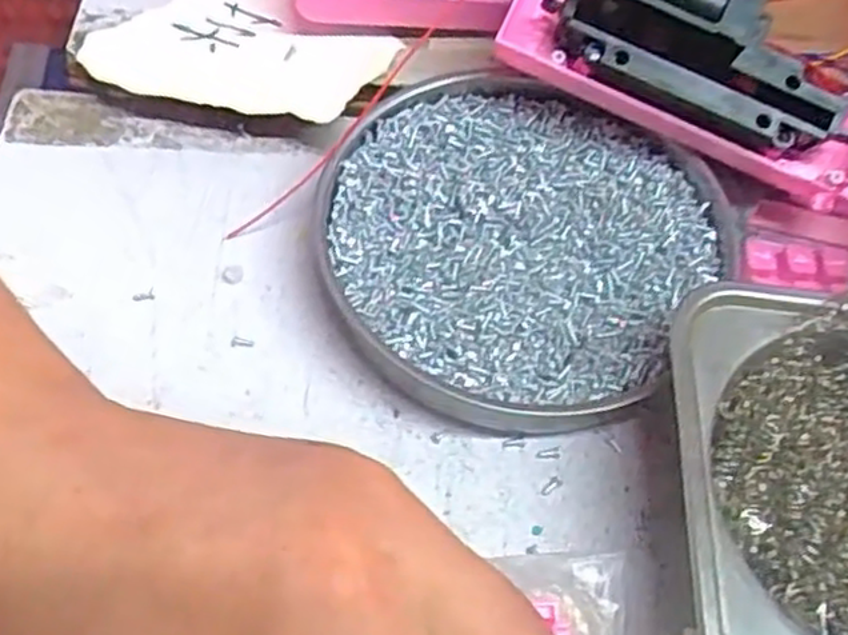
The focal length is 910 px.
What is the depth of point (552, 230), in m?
0.294
